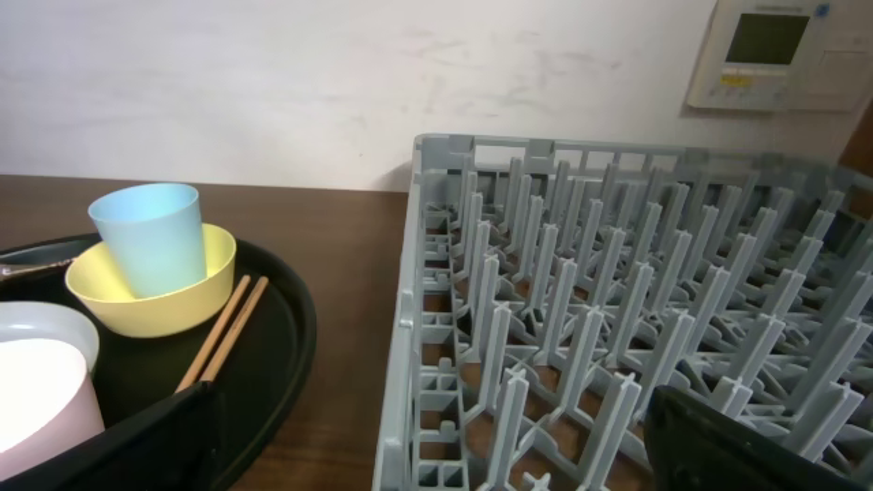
Is moving left what the black tray @ (141, 367) must do to come in line with the stationary gripper? (yes/no)

No.

The pink cup @ (49, 409) fixed: must the gripper move left to align with it? (yes/no)

Yes.

Based on this camera view, which vertical direction (down or up) increases the gripper's clearance from the pink cup @ (49, 409)?

Up.

